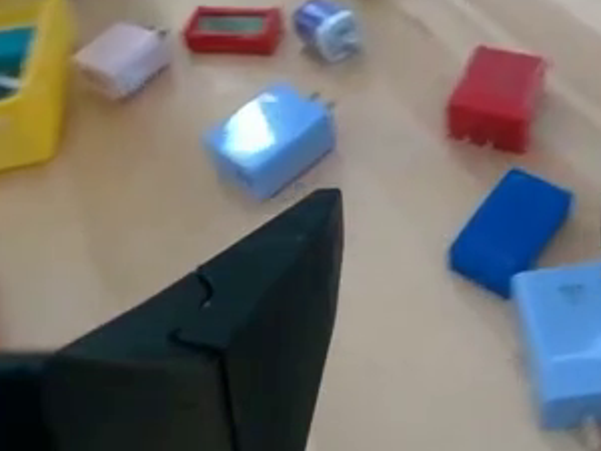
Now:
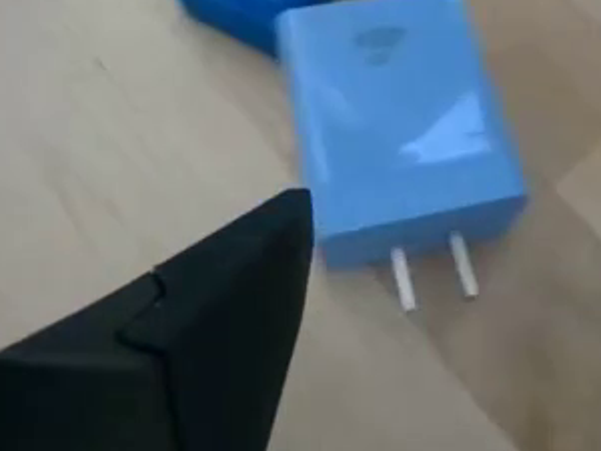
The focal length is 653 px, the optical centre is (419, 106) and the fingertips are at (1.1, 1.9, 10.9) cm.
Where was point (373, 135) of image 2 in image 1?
[569, 345]
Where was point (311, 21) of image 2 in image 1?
[532, 279]
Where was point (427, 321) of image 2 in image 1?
out of view
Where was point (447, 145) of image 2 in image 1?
out of view
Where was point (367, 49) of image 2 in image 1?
[563, 295]
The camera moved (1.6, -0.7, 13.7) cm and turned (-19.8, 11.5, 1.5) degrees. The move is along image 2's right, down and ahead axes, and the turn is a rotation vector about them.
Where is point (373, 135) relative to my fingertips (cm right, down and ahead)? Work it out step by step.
In image 1: (569, 345)
Lens distortion: small
With the camera's turn undone = (569, 345) rotated by (19.8, -11.5, -1.5) degrees = (432, 104)
Disparity in x = 432 − 373 = 59 px
Pixels from centre = 432 − 419 = 13 px
Depth = (focal length × move right − pixels from centre × move ahead) / disparity = (653 × 1.6 − 13 × 13.7) / 59 = (1044.8 − 178.1) / 59 = 866.7 / 59 = 14.7 cm
Right of the camera = (x − centre x) × depth / focal length = (373 − 419) × 14.7 / 653 = -1.0 cm
Down from the camera = (y − centre y) × depth / focal length = (135 − 106) × 14.7 / 653 = 0.7 cm
From the fingertips = (right, down, depth) − fingertips = (-1.0, 0.7, 14.7) − (1.1, 1.9, 10.9) = (-2.1, -1.2, 3.8) cm
Would closing now pinch that exact spot? no
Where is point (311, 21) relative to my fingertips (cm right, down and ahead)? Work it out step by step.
In image 1: (532, 279)
Lens distortion: small
With the camera's turn undone = (532, 279) rotated by (19.8, -11.5, -1.5) degrees = (399, 47)
Disparity in x = 399 − 311 = 88 px
Pixels from centre = 399 − 419 = -20 px
Depth = (focal length × move right − pixels from centre × move ahead) / disparity = (653 × 1.6 − (-20) × 13.7) / 88 = (1044.8 − (-274)) / 88 = 1318.8 / 88 = 15.0 cm
Right of the camera = (x − centre x) × depth / focal length = (311 − 419) × 15.0 / 653 = -2.5 cm
Down from the camera = (y − centre y) × depth / focal length = (21 − 106) × 15.0 / 653 = -2.0 cm
From the fingertips = (right, down, depth) − fingertips = (-2.5, -2.0, 15.0) − (1.1, 1.9, 10.9) = (-3.6, -3.9, 4.1) cm
Would closing now pinch that exact spot? no
